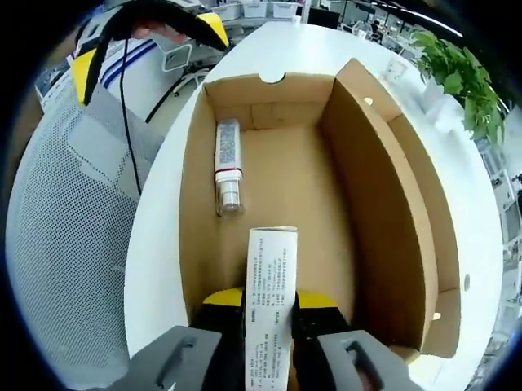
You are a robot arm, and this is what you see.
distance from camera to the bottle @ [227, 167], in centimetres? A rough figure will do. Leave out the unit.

17

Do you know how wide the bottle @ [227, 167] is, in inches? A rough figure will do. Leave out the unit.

1

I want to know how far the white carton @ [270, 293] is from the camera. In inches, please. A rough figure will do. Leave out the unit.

3

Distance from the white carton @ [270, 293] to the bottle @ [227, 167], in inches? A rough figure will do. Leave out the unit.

5

